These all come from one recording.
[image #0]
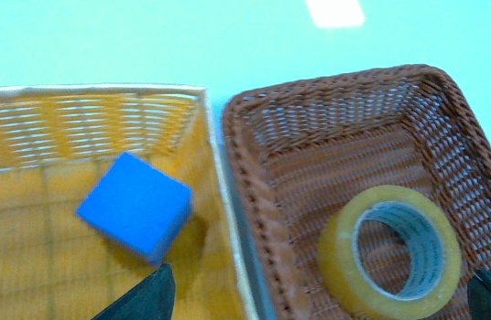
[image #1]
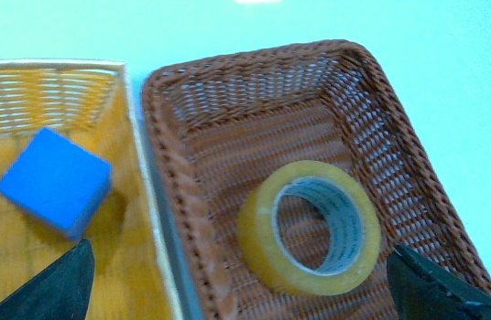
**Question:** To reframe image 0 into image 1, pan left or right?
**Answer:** Right.

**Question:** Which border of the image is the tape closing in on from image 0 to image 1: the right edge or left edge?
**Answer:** Left edge.

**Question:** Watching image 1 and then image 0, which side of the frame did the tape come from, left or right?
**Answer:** Left.

